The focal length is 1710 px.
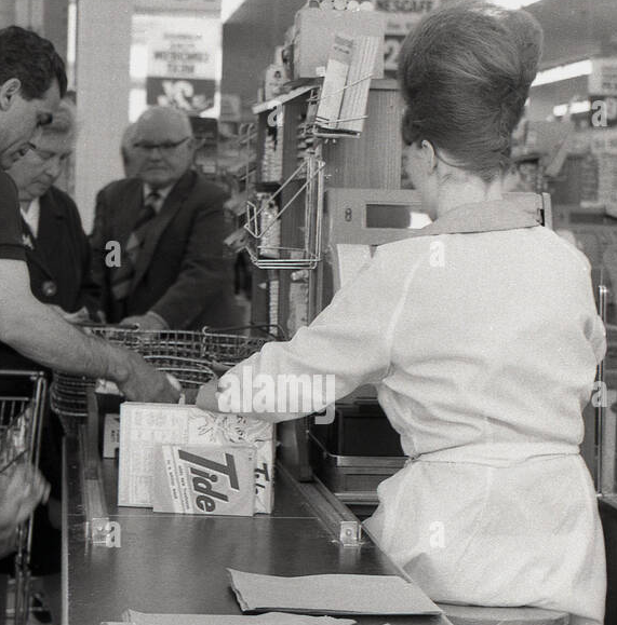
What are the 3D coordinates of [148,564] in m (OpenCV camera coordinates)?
(-0.26, 0.41, 2.74)

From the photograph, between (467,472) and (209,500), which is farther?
(209,500)

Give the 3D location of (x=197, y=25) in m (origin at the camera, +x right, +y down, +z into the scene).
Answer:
(-0.59, -1.51, 9.17)

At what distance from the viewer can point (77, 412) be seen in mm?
3983

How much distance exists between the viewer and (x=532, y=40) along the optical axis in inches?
107

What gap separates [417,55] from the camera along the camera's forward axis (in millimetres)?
2671

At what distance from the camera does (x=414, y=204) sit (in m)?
3.65

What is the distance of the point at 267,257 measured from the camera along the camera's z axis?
3.62 m

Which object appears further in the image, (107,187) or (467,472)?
(107,187)

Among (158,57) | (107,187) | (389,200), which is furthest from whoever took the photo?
(158,57)

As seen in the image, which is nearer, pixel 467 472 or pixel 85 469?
pixel 467 472

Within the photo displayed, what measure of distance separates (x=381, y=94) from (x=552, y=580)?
150 cm

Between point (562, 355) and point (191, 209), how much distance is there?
3.57 meters

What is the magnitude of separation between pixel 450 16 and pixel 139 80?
6.62 meters

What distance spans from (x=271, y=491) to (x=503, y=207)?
2.71 ft

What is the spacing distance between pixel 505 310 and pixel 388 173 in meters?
1.27

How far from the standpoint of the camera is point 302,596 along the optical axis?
2.47 metres

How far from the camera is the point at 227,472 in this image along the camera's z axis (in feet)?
10.4

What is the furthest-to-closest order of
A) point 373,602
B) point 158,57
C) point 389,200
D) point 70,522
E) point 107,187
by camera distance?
point 158,57 → point 107,187 → point 389,200 → point 70,522 → point 373,602

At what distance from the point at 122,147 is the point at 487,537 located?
14.8 ft

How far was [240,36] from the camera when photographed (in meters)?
26.2

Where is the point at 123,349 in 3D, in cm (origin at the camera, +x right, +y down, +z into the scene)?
(-37, 7, 344)

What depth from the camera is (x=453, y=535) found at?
8.89ft
